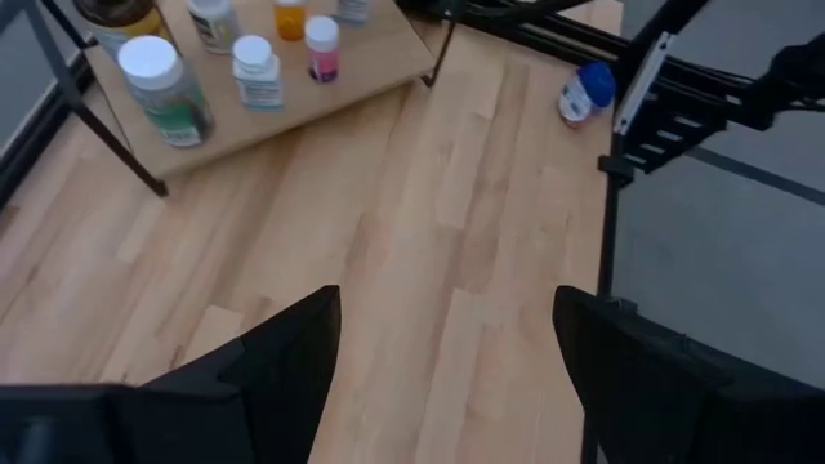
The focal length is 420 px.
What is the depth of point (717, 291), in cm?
162.5
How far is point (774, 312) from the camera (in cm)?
164.1
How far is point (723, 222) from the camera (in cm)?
174.9
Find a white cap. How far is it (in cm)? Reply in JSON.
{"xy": [150, 62], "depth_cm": 38.6}
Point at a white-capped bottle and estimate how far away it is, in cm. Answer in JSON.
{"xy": [255, 66], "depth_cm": 44.7}
